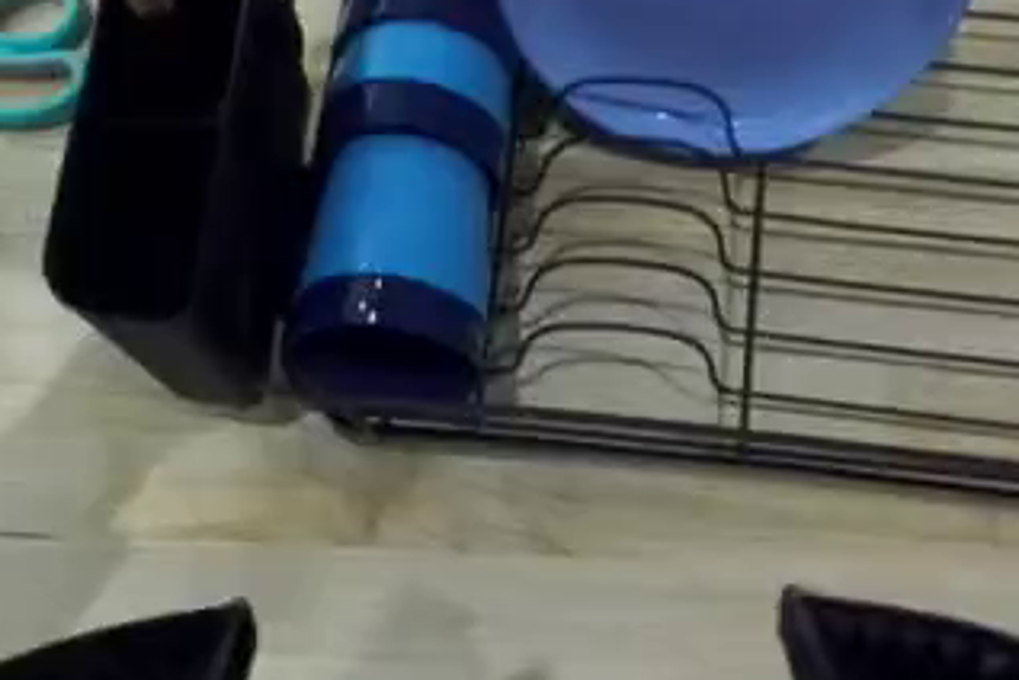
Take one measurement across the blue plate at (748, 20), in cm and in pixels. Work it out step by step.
Real size ≈ 15.9 cm
Edge pixels: (527, 57), (934, 57)
Size in pixels = 934 - 527 = 407 px
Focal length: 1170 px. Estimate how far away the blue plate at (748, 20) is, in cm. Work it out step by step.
Distance = focal length × real size / size in pixels = 1170 × 15.9 / 407 = 45.7 cm
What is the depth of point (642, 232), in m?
0.519
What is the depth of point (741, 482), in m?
0.490
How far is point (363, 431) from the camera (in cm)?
50.2
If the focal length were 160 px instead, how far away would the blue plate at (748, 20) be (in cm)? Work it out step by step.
Distance = focal length × real size / size in pixels = 160 × 15.9 / 407 = 6.3 cm
